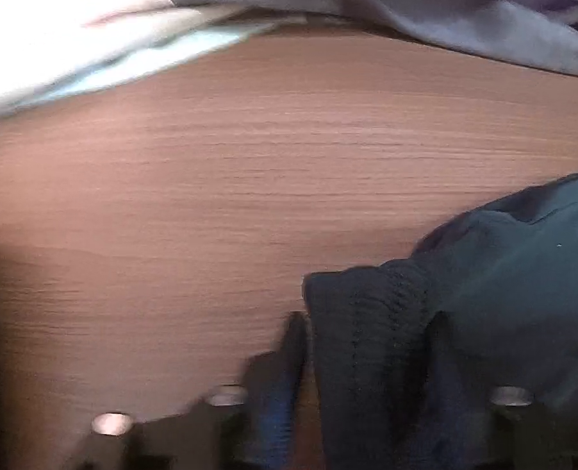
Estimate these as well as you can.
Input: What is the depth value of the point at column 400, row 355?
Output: 127 mm.
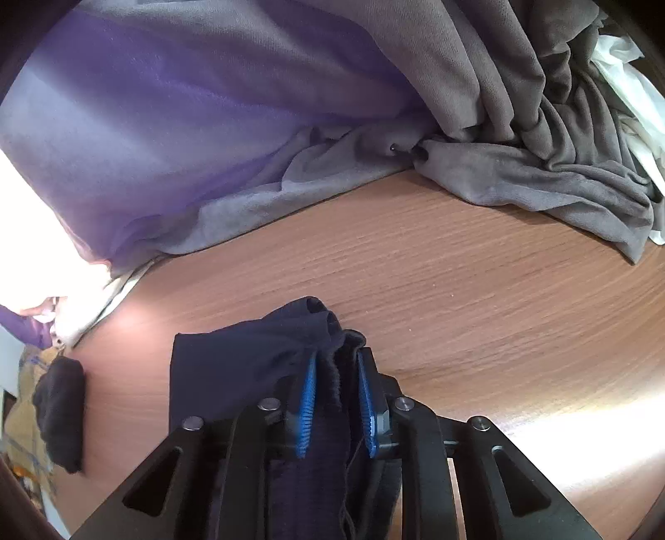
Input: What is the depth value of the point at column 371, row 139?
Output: 218 mm.
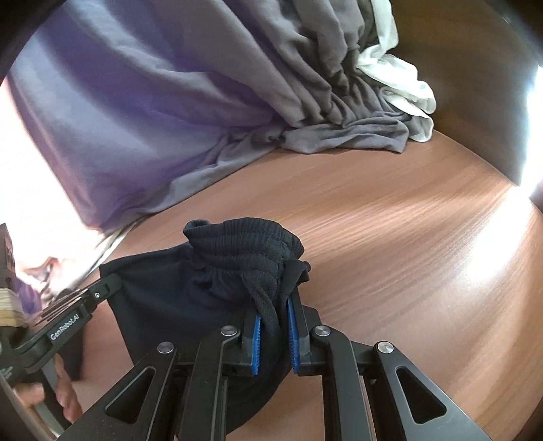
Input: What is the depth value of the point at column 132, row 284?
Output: 169 mm.
